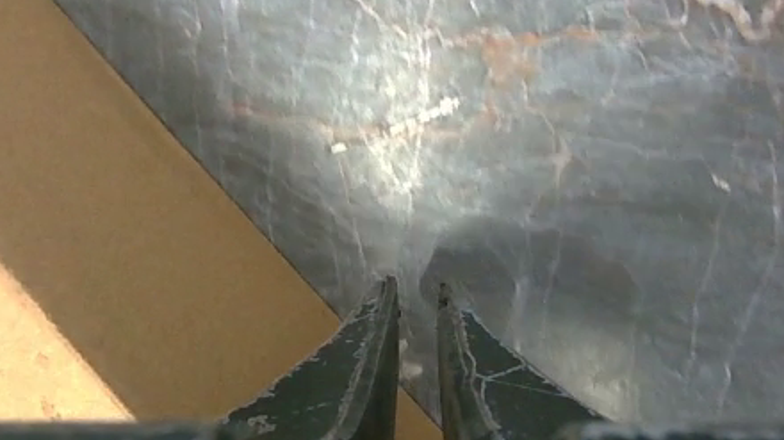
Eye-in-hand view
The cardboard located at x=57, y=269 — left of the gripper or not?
Yes
